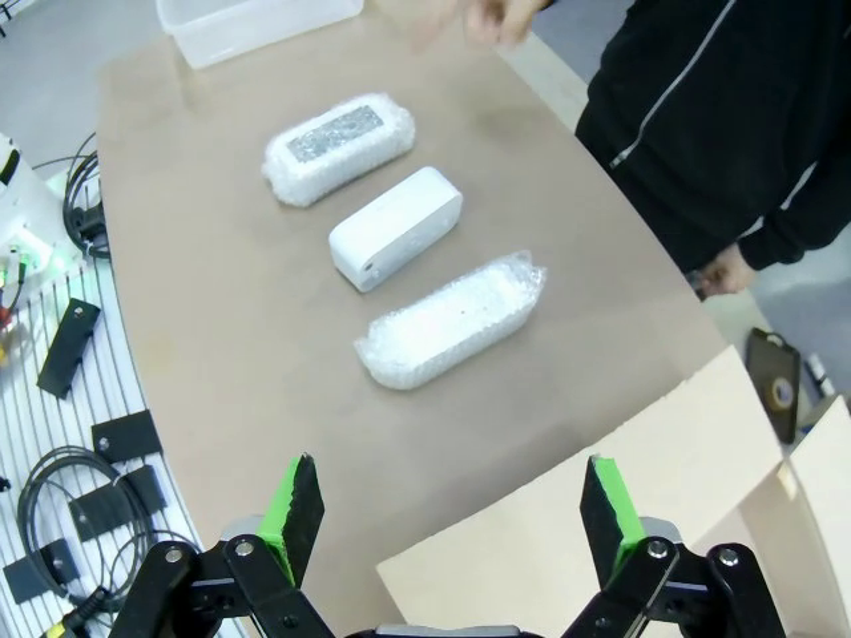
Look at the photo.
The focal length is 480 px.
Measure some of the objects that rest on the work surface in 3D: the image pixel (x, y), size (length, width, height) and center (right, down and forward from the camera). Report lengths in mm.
1. bubble-wrapped white package: [406, 348]; [173, 59, 79]; [26, 13, 437] mm
2. white rectangular box: [378, 239]; [134, 54, 71]; [-30, -81, 476] mm
3. bubble-wrapped white package: [306, 162]; [174, 83, 52]; [-99, -192, 527] mm

